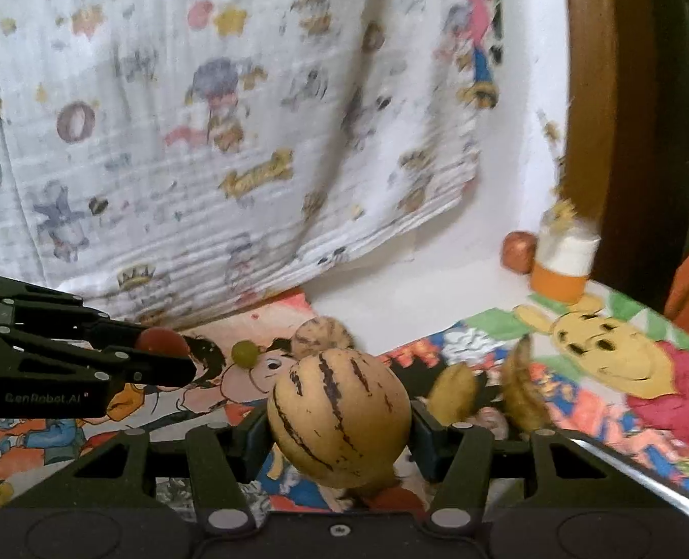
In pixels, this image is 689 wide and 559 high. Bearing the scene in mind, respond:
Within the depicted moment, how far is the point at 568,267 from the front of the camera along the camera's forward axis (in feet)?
1.357

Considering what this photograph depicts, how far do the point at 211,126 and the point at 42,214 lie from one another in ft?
0.544

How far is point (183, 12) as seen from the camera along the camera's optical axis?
238 mm

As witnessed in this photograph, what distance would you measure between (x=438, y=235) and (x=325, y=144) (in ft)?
0.728

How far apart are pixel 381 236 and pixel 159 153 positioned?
24.8 cm

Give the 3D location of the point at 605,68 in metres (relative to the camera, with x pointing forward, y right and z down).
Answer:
(0.366, 0.352, -0.299)

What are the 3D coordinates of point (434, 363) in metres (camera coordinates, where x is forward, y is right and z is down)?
(0.338, 0.083, 0.077)

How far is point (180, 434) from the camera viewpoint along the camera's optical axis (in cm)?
24.2

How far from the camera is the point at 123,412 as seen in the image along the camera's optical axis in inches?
10.55

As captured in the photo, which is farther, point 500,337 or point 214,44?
point 500,337

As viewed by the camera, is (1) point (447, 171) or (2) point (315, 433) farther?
(1) point (447, 171)

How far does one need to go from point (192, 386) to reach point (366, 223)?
24.1 cm

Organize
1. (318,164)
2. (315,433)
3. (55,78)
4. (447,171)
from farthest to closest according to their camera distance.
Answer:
(447,171) → (318,164) → (55,78) → (315,433)

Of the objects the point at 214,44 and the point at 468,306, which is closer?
the point at 214,44

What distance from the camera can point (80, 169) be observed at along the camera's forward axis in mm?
249

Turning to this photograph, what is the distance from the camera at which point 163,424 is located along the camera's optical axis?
0.262m

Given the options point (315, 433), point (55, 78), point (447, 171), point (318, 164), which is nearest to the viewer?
point (315, 433)

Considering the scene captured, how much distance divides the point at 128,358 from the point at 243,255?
0.635 ft

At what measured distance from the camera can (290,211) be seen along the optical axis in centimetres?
35.8

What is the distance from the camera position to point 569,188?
47.4cm

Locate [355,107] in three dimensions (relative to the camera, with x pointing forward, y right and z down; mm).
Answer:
(363, 12, -177)

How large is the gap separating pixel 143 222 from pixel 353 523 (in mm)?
312

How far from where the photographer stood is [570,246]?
40.1 centimetres
